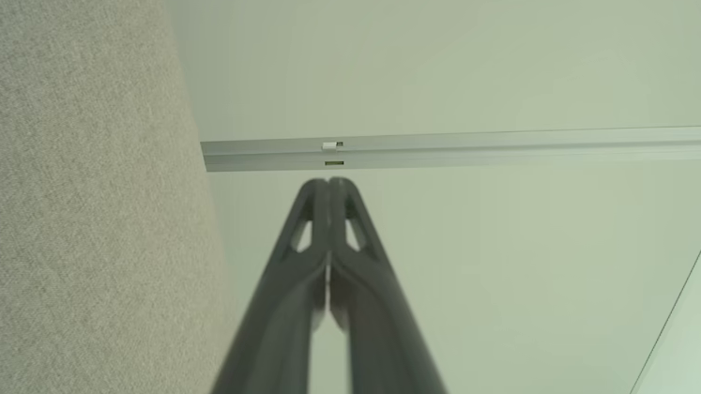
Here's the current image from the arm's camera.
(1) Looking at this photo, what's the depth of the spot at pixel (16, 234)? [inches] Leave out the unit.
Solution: 7
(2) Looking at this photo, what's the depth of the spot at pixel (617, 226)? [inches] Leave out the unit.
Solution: 37
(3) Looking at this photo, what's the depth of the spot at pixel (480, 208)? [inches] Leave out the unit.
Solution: 36
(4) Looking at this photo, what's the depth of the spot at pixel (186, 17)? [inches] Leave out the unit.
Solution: 26
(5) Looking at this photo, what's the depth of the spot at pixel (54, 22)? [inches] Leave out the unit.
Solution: 8
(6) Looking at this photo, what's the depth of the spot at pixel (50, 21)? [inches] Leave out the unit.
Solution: 8
